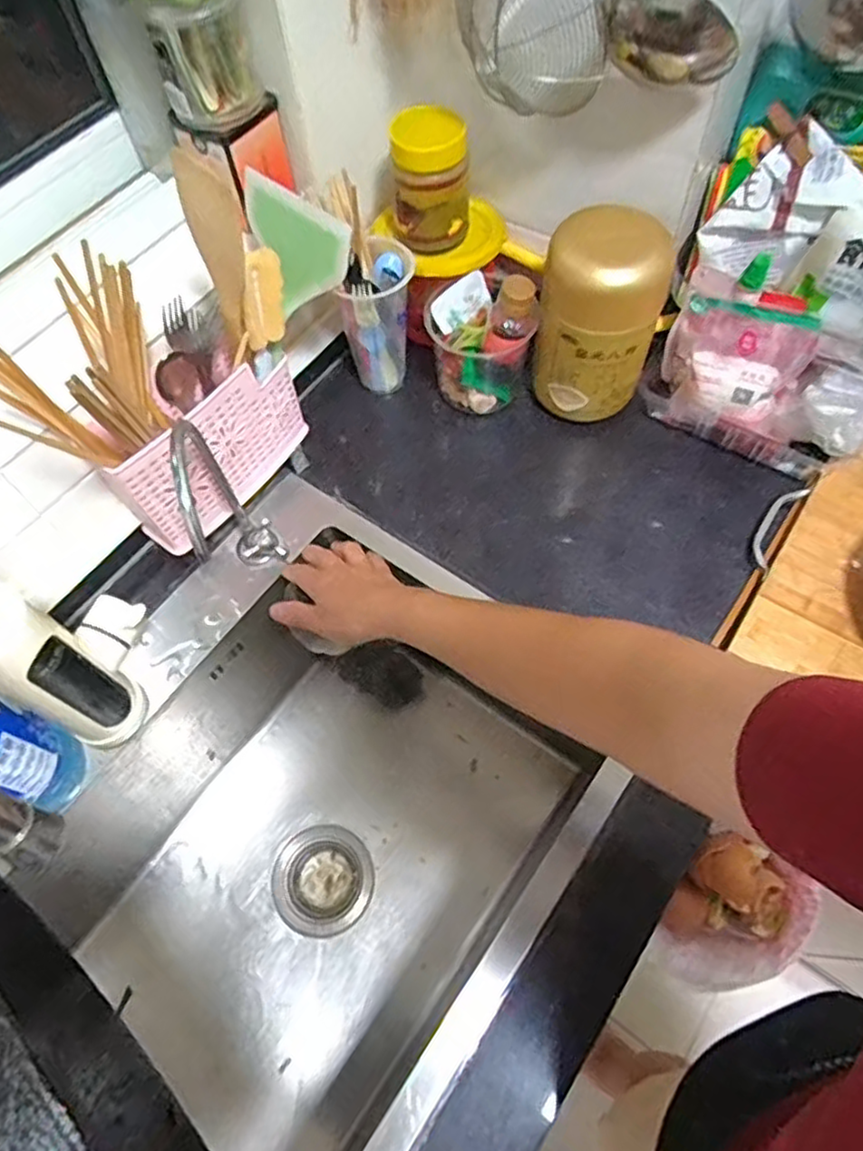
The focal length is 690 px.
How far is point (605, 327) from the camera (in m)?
0.62
